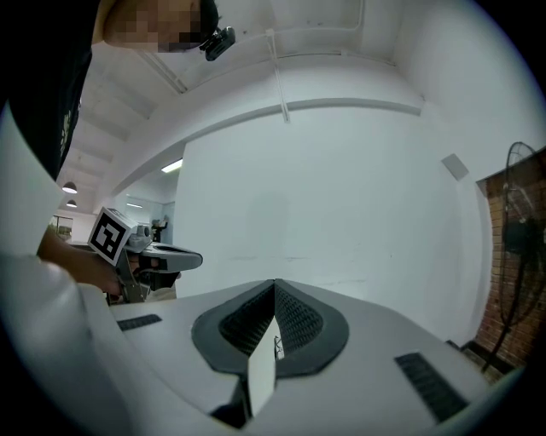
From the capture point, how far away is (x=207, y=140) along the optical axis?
3.287ft

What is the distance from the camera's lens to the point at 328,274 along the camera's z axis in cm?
63.7

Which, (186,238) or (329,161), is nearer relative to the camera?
(329,161)

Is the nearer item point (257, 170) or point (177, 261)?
point (177, 261)

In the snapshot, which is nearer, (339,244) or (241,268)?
(339,244)

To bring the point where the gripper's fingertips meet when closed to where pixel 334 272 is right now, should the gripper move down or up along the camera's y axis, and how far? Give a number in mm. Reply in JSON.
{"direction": "down", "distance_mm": 253}

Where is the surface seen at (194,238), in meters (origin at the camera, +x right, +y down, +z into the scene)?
(-0.613, 0.173, 0.874)

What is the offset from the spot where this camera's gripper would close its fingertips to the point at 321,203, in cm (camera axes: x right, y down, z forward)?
(26.9, -12.7, 59.8)

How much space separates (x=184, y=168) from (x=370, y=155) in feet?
4.928

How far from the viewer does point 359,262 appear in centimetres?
60.4

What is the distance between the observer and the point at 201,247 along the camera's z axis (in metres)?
0.847

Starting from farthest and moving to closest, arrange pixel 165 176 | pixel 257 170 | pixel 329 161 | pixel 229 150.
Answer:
1. pixel 165 176
2. pixel 229 150
3. pixel 257 170
4. pixel 329 161

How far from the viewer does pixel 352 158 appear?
693 mm

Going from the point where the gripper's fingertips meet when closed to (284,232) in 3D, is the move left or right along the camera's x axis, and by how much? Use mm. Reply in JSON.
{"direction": "right", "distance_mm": 62}

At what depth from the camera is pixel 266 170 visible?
2.661 ft

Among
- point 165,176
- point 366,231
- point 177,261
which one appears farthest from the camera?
point 165,176

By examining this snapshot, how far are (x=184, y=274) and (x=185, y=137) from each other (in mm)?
1297

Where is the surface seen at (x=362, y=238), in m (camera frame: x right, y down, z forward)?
(0.478, 0.125, 0.621)

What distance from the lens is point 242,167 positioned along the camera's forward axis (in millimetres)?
858

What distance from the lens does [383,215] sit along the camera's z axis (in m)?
0.606

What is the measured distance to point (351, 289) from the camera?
58.9 centimetres

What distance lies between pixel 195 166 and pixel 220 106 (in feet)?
2.223

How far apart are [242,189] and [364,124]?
3.276 ft

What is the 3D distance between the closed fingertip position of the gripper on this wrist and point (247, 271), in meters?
0.720

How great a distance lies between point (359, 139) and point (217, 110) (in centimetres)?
126.8

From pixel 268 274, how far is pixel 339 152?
876mm

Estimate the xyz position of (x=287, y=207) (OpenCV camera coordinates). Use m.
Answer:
(0.076, -0.051, 0.746)
